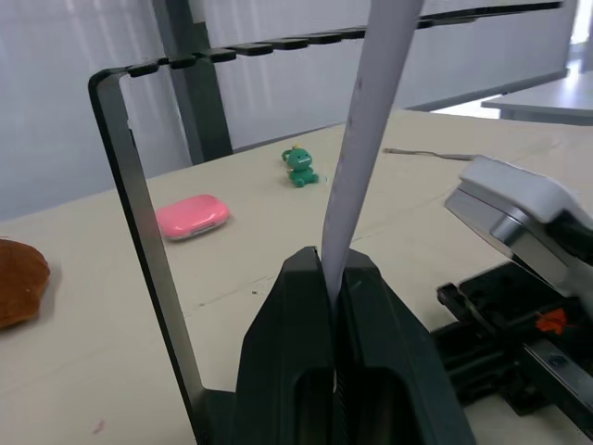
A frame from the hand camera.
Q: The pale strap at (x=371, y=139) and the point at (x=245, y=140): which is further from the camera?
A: The point at (x=245, y=140)
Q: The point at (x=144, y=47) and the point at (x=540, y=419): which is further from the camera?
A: The point at (x=144, y=47)
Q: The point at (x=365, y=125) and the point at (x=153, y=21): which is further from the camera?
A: The point at (x=153, y=21)
